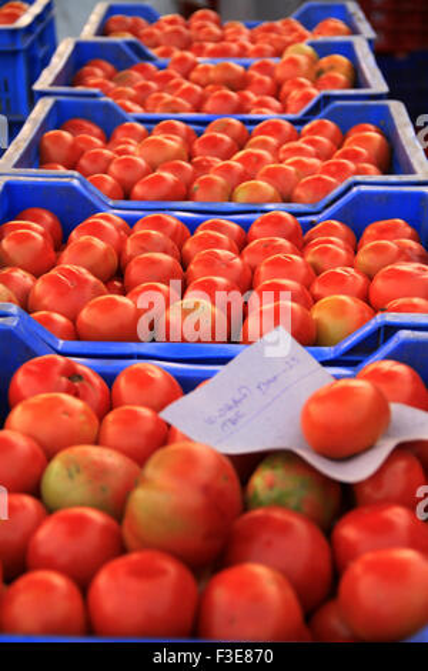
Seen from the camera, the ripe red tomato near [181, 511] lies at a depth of 888 mm.
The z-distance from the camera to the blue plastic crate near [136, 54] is 1903 mm.
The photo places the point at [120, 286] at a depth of 1262 mm.
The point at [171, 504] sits 889 mm from the camera.
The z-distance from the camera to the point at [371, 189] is 1354 mm.
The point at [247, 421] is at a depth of 966 mm.
